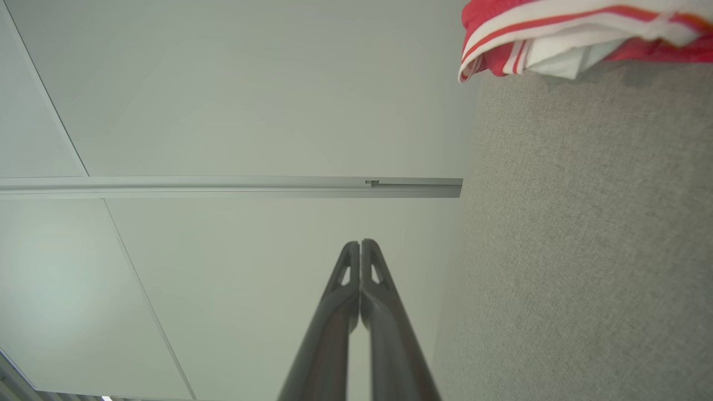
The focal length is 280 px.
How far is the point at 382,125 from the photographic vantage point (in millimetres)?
649

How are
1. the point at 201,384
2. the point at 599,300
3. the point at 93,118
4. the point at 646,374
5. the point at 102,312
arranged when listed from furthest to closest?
the point at 201,384, the point at 102,312, the point at 93,118, the point at 599,300, the point at 646,374

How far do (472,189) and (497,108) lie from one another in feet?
0.33

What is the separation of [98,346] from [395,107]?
1418mm

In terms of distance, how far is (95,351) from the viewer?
1071 millimetres

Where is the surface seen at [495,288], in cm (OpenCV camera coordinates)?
(13.9, 6.6, 26.9)

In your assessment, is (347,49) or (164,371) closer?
(347,49)

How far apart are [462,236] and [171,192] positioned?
75.9 cm

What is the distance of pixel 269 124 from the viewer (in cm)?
65.5

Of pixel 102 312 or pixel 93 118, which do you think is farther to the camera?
pixel 102 312

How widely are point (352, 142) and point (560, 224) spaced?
542 millimetres

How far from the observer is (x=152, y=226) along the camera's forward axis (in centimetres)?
79.8

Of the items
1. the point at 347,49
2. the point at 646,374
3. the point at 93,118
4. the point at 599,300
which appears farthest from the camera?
the point at 93,118

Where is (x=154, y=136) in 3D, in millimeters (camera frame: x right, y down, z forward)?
(-499, -213, 673)

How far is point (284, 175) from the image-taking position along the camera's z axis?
2.329 feet

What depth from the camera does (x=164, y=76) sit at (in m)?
0.61

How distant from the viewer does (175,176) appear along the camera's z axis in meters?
0.72

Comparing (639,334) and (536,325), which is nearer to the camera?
(639,334)

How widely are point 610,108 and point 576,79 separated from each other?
3.8 centimetres

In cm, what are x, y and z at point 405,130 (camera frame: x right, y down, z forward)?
(11.9, -21.9, 65.2)

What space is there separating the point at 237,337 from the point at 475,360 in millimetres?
918

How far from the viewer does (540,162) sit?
8.16 inches

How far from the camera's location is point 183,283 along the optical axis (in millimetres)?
886
